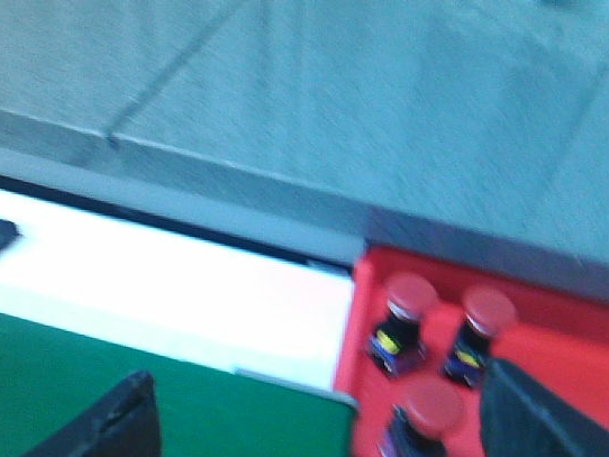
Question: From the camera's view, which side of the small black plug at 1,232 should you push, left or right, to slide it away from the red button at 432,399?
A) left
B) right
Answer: B

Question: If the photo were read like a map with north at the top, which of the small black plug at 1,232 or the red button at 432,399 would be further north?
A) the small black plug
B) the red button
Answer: A

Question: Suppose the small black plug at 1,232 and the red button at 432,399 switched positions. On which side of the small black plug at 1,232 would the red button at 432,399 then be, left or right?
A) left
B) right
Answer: A

